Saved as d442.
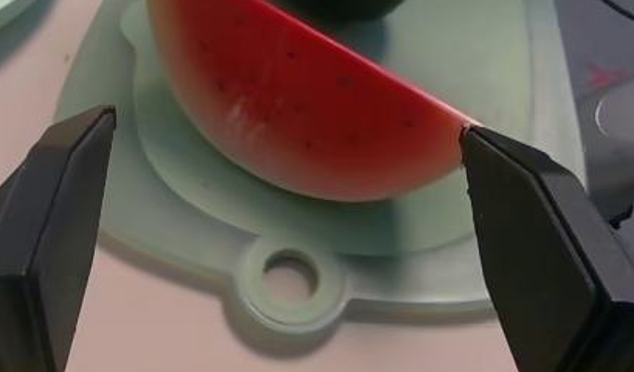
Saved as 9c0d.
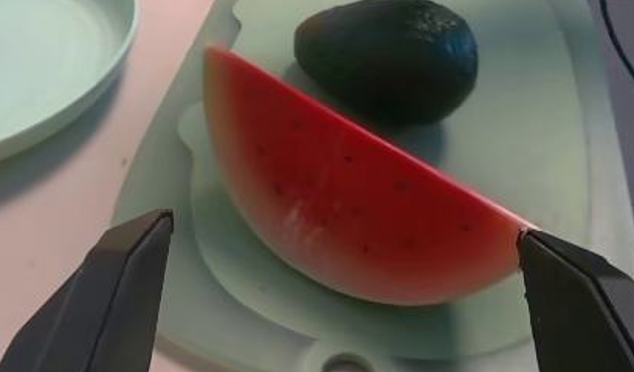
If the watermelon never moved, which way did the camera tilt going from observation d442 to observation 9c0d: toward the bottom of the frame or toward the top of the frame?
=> toward the top of the frame
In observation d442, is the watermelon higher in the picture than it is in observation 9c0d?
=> yes
